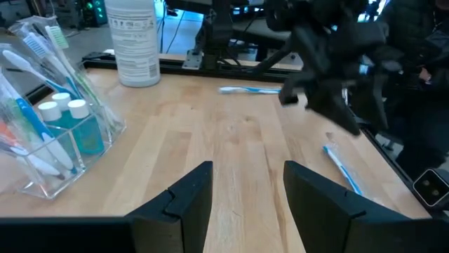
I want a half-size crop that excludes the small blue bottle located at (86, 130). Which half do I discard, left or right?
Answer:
left
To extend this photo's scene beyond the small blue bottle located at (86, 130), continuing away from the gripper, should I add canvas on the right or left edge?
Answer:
left
